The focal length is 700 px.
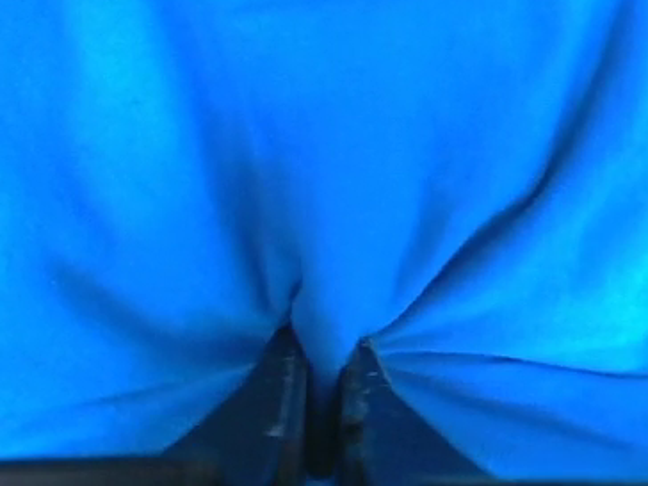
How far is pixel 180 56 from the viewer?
11.9 centimetres

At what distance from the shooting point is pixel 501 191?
0.14 meters

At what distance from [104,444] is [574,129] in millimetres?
114

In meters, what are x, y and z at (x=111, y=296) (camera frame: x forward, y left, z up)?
(0.125, 0.038, -0.010)

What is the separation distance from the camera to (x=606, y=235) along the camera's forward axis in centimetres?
15.4

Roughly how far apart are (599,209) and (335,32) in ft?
0.23

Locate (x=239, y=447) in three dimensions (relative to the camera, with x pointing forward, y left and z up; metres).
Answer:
(0.086, 0.011, -0.026)

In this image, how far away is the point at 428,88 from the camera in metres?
0.14

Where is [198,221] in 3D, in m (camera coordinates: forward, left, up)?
(0.127, 0.023, 0.004)

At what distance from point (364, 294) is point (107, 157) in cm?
5.3

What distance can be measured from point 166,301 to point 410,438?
0.188 feet

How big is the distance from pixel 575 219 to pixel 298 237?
0.203 feet

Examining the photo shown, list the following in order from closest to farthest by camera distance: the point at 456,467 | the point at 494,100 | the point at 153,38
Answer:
the point at 456,467 → the point at 153,38 → the point at 494,100

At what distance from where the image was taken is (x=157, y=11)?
0.12 meters

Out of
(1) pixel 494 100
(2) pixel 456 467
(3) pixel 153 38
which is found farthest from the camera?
(1) pixel 494 100

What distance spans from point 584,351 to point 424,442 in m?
0.09

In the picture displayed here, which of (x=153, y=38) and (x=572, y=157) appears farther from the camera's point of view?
(x=572, y=157)

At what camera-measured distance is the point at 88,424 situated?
0.413 ft

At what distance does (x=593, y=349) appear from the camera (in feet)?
0.53

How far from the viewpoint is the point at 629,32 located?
0.15m

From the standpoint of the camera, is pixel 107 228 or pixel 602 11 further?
pixel 602 11

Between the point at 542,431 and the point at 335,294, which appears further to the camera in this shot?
the point at 542,431

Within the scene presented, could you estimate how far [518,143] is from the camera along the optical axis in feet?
0.47
